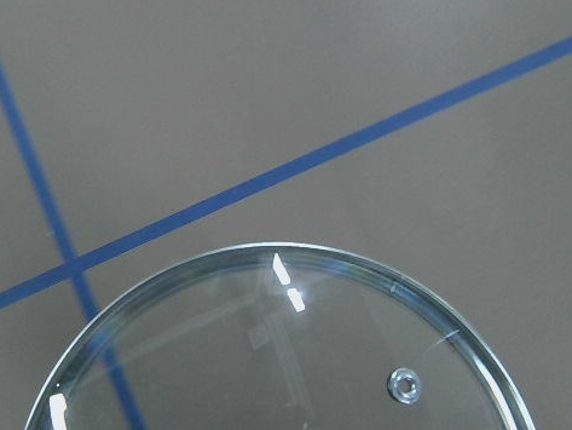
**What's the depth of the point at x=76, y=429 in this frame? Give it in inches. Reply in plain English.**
The point at x=76, y=429 appears at a camera distance of 9.8in.

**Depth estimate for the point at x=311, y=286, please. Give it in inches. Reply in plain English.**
The depth of the point at x=311, y=286 is 10.0in.

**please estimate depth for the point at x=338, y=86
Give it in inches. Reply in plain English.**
Along the camera's viewing axis, the point at x=338, y=86 is 14.8in out.

